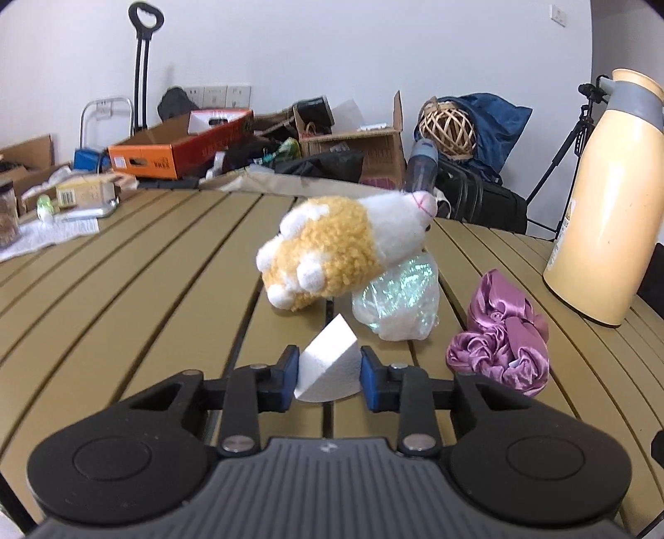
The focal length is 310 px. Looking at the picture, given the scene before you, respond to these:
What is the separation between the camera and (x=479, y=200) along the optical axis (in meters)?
0.52

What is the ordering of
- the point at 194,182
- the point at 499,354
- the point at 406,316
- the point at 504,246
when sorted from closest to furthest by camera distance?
the point at 499,354 < the point at 406,316 < the point at 504,246 < the point at 194,182

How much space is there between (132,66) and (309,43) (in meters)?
0.70

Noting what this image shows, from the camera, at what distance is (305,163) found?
0.54 meters

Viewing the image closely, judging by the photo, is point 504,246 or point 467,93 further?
point 467,93

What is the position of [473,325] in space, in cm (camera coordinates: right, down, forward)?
(10.1, 3.4, 20.2)

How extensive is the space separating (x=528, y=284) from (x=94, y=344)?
450 mm

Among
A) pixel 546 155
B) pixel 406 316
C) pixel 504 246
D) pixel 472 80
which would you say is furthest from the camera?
pixel 546 155

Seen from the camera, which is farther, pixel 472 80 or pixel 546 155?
pixel 546 155

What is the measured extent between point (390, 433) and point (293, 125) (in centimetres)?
86.8

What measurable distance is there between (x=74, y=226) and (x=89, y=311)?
0.25 meters

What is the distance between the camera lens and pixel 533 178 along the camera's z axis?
1.03m

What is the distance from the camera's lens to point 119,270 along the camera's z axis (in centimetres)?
25.6

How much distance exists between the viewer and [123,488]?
0.04m

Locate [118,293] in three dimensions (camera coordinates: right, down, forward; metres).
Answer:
(-0.185, 0.014, 0.225)

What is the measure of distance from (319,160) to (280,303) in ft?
1.32

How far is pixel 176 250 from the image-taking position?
30.6 centimetres

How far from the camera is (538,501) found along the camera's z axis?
0.04 metres

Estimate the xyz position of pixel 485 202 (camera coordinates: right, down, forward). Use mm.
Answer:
(292, -140, 522)

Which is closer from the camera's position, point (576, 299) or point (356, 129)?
point (576, 299)

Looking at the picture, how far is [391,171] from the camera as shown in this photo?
0.66 meters

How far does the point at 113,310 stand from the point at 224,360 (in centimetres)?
11.3

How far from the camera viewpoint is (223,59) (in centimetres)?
84.3
